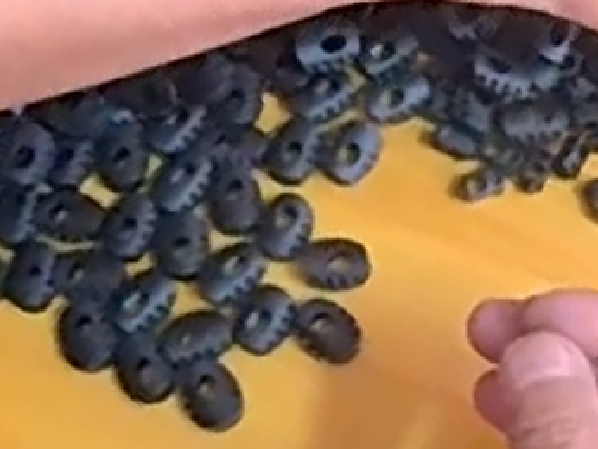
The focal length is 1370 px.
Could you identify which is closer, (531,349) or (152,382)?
(531,349)

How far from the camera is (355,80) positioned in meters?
0.462

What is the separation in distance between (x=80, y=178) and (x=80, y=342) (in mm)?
55

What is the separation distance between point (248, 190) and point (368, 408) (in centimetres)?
8.2

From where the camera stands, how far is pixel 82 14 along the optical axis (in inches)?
13.09

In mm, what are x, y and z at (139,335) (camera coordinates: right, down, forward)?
(-49, 35, 438)

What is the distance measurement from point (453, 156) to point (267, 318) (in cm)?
8.1

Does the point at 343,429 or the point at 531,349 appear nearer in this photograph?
the point at 531,349

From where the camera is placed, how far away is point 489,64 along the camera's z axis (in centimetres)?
44.6

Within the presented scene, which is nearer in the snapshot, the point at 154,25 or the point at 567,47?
the point at 154,25

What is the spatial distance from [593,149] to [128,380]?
167 millimetres

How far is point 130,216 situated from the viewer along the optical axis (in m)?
0.453

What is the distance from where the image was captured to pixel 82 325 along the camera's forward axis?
17.45 inches

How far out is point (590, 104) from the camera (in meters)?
0.445

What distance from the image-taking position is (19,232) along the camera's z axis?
0.455m

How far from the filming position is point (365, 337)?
43.5 centimetres

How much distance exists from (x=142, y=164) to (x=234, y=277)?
0.168 ft

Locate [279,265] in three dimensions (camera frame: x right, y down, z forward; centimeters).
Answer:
(-0.6, 1.3, 44.3)

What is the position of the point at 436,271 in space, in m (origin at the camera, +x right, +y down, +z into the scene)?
(0.044, 0.015, 0.440)

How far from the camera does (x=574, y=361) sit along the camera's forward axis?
1.098 ft

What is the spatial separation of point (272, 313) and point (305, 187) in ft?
0.146
